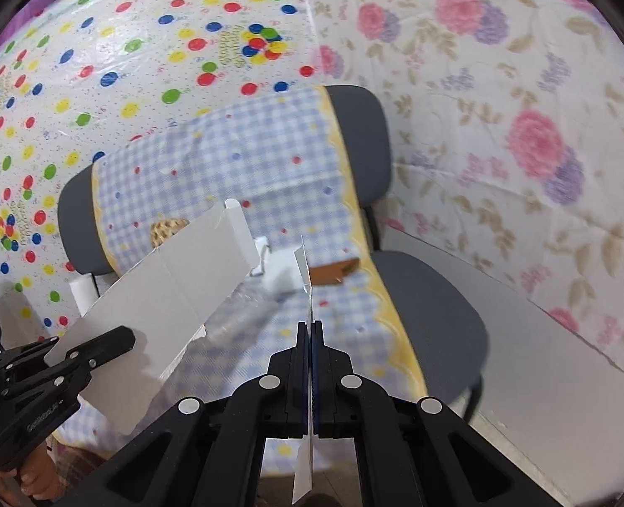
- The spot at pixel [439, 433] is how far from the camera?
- 5.0 centimeters
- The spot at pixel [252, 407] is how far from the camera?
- 6.3 centimeters
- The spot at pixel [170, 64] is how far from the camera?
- 48.8 centimeters
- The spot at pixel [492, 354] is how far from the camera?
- 46.2 centimeters
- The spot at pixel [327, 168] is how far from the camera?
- 48.0 centimeters
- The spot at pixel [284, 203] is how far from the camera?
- 49.3 centimeters
